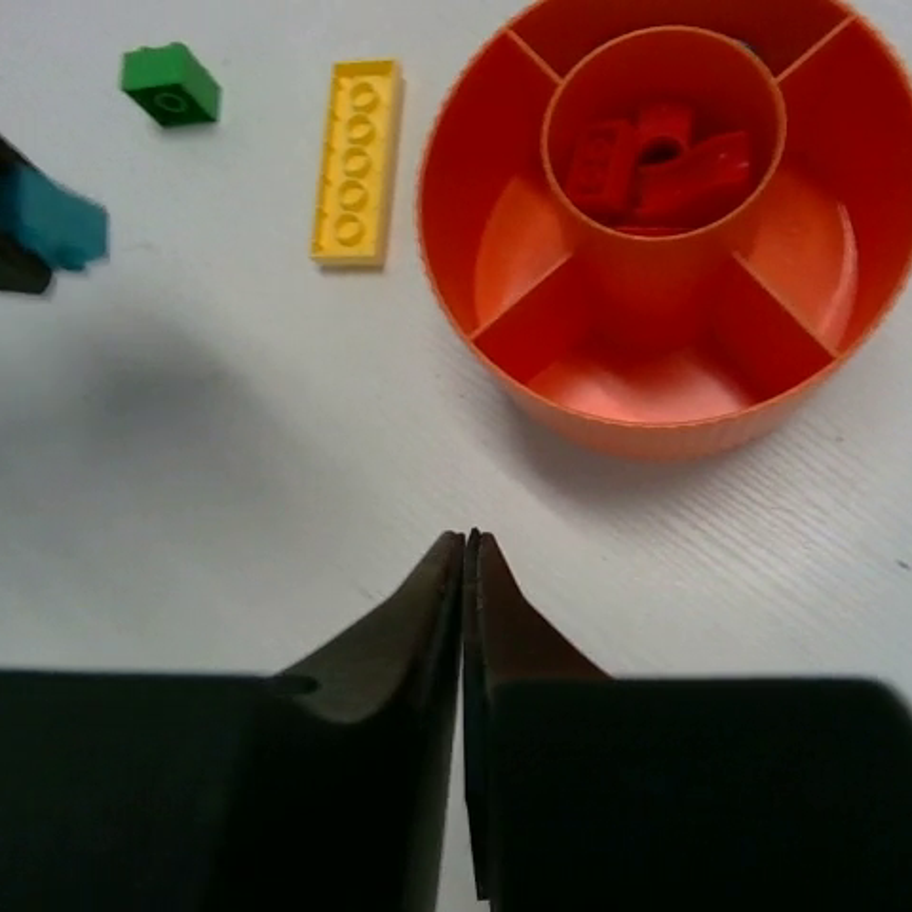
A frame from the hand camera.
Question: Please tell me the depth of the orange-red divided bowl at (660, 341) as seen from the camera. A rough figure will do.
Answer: Looking through the camera, the orange-red divided bowl at (660, 341) is about 27 cm away.

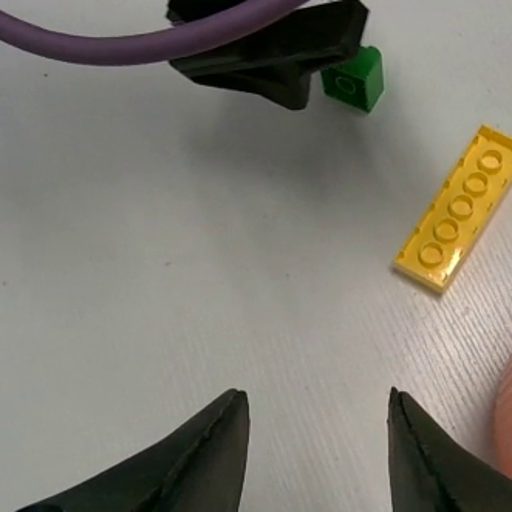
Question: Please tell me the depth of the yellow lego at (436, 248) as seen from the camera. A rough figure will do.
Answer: Looking through the camera, the yellow lego at (436, 248) is about 33 cm away.

